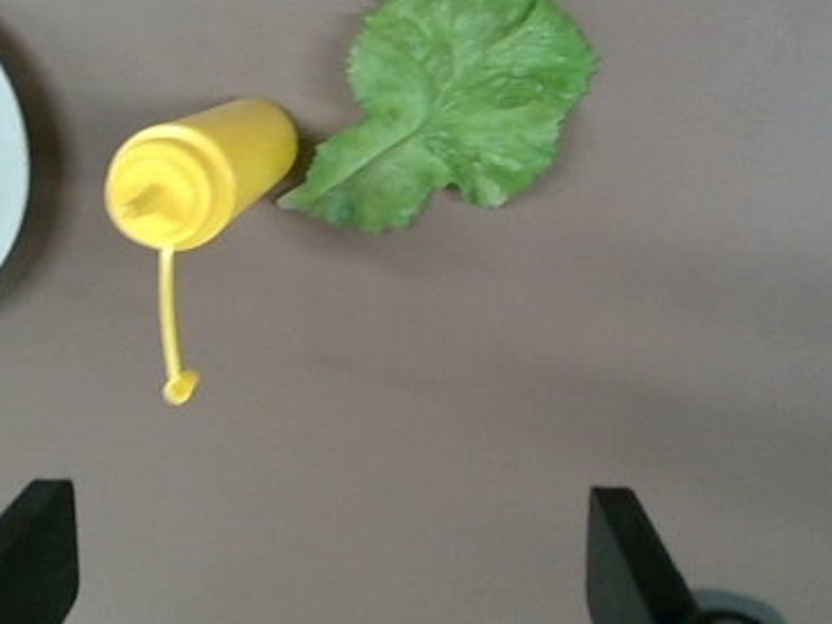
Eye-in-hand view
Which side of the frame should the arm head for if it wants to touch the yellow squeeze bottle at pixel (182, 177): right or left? left
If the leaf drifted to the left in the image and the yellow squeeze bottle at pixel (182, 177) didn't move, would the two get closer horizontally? yes
